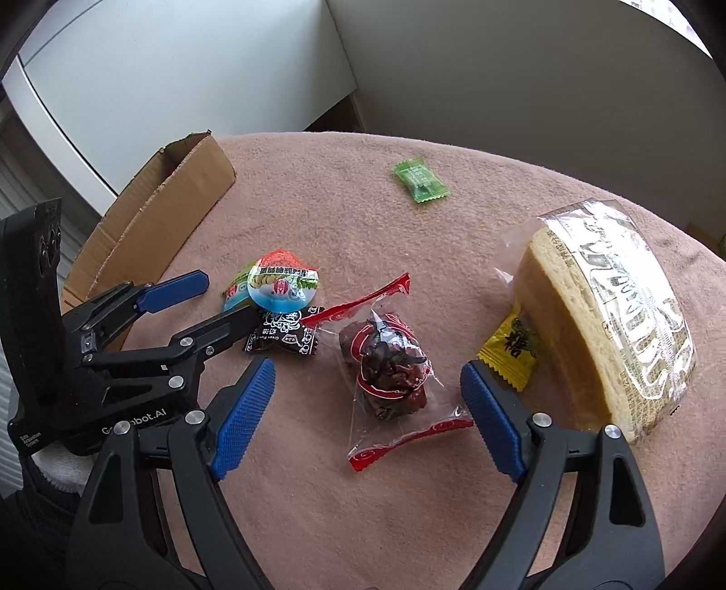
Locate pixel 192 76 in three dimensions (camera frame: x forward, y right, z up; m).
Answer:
(0.306, -0.294, 0.360)

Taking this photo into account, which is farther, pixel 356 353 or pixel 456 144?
pixel 456 144

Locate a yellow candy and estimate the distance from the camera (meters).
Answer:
[513, 349], 0.117 meters

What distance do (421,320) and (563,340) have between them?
0.239 feet

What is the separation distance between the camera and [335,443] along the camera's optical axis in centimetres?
12.2

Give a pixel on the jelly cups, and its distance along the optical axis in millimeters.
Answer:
(276, 282), 158 millimeters

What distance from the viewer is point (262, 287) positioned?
0.155 meters

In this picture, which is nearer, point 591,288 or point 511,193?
point 591,288

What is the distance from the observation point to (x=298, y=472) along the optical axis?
0.116m

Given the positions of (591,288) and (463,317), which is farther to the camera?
(463,317)

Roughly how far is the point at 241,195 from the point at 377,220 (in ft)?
0.505

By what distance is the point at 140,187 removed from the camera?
282 millimetres

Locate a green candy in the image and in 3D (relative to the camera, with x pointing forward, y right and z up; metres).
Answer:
(419, 179), at (0.187, 0.039, 0.077)

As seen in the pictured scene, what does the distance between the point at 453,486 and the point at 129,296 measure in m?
0.225

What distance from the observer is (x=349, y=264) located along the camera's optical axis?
0.171 metres

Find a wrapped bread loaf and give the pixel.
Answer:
(612, 318)

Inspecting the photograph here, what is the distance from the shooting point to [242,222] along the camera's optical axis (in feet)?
0.735

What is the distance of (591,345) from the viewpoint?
3.09 inches

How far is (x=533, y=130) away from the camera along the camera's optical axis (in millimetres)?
475

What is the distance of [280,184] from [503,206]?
0.613 ft

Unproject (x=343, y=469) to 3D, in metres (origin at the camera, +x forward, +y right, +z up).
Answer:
(0.114, -0.010, -0.088)
